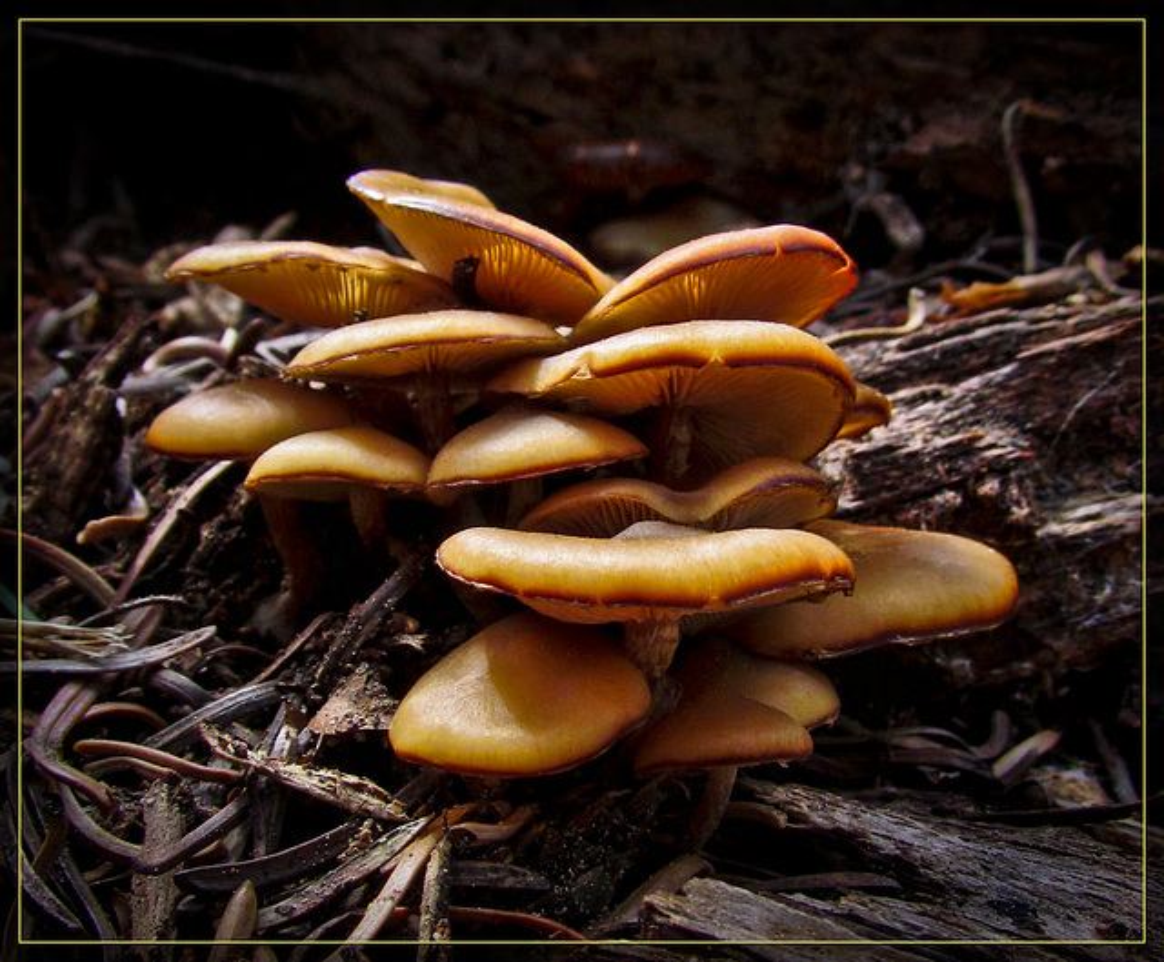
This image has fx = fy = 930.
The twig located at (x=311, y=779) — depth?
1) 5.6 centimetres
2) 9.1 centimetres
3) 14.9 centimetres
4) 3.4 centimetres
2) 9.1 centimetres
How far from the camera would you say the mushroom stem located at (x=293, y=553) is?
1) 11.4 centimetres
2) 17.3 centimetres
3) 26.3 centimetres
1) 11.4 centimetres
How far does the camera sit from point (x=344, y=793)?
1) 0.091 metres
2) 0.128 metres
1) 0.091 metres
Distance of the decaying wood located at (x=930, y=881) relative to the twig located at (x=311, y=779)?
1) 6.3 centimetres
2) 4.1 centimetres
1) 6.3 centimetres
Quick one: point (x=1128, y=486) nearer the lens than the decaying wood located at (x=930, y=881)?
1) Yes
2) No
2) No
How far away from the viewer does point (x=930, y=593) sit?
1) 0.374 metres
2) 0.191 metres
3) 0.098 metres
3) 0.098 metres
